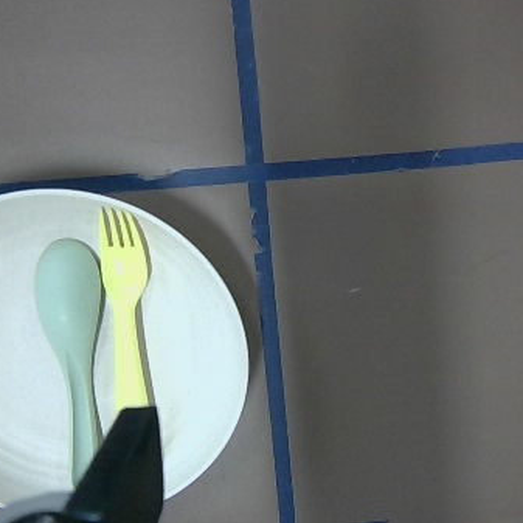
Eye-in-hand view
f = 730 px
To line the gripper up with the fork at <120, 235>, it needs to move 5.0 in left.
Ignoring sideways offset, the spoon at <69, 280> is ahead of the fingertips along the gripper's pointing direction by 9.2 in.
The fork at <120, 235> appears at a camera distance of 15.5 in.
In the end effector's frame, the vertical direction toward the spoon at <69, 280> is down.
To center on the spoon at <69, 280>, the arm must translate left.
